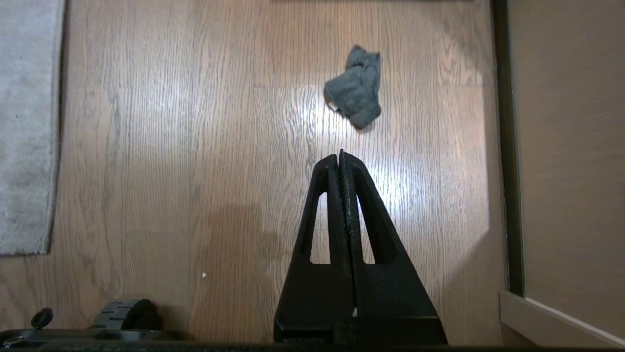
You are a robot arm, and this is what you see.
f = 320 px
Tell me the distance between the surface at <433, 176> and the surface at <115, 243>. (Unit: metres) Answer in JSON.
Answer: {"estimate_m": 0.657}
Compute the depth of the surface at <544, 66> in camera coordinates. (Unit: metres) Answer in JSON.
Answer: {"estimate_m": 0.522}
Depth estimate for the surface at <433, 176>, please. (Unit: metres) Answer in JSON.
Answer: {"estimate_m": 0.643}
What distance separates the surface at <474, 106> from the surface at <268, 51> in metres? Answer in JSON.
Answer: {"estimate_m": 0.451}
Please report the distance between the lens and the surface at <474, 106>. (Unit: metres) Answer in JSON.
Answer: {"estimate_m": 0.662}
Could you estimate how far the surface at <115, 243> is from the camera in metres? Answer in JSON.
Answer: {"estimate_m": 0.622}
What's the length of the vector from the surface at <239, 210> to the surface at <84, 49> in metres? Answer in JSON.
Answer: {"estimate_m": 0.479}
